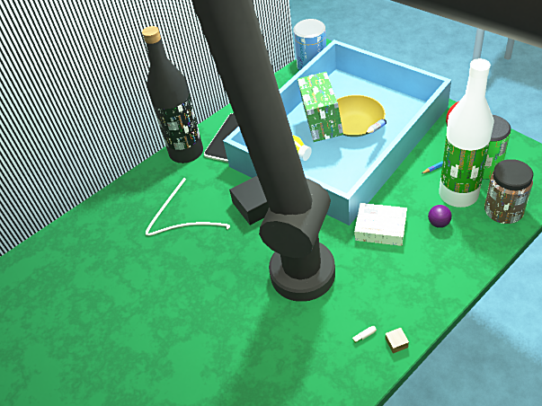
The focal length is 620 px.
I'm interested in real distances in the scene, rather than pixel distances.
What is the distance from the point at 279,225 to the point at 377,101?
52.8cm

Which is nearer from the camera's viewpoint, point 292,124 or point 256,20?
point 256,20

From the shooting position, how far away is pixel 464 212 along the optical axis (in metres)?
1.168

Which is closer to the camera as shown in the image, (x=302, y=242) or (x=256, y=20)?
(x=256, y=20)

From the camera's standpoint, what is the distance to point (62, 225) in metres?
1.263

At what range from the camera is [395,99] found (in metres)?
1.400

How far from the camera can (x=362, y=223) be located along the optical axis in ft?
3.747

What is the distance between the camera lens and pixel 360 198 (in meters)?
1.168

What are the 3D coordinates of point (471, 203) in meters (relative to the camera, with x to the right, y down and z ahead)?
(0.381, 0.001, 1.174)

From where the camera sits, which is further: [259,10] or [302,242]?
[259,10]

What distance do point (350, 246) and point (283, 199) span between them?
0.892ft

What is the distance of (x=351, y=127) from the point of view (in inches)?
53.12

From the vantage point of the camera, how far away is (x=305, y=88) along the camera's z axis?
128.3 centimetres

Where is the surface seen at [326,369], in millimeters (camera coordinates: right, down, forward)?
(89, 265, 990)

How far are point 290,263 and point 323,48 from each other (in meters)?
0.626

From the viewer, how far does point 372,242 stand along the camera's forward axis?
114.4 cm

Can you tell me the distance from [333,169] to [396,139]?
0.474 ft
